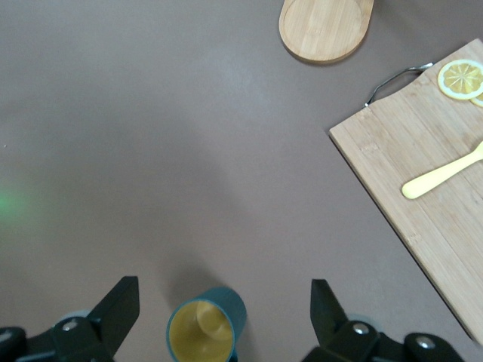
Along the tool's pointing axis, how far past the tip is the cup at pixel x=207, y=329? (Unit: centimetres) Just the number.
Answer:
24.2
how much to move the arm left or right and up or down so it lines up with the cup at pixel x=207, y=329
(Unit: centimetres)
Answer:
left by 4.2, down by 16.9
